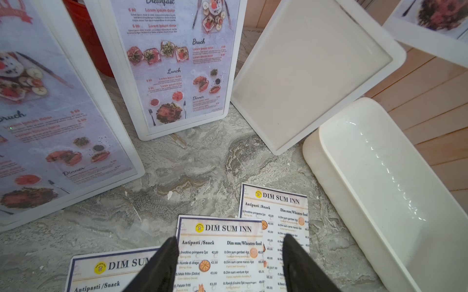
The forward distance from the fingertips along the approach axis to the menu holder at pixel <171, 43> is 16.0 cm.
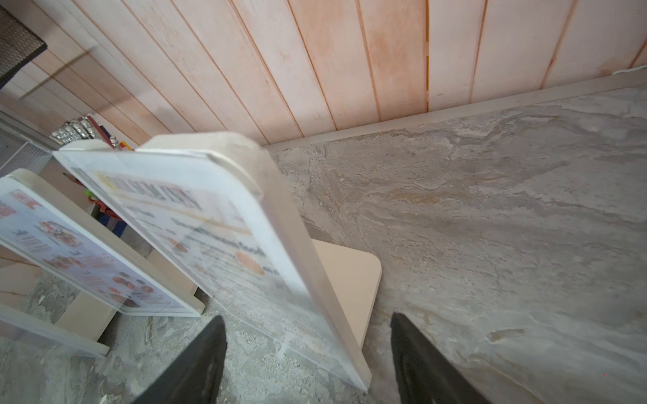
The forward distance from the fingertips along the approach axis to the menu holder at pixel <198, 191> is 0.9 cm.
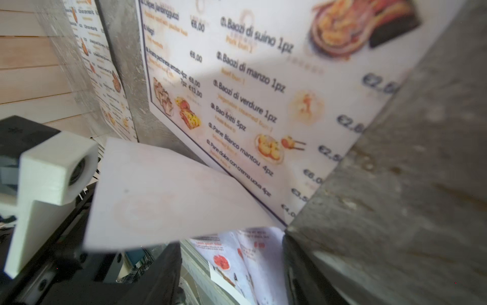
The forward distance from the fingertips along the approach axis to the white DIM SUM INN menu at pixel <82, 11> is 14.4 cm.
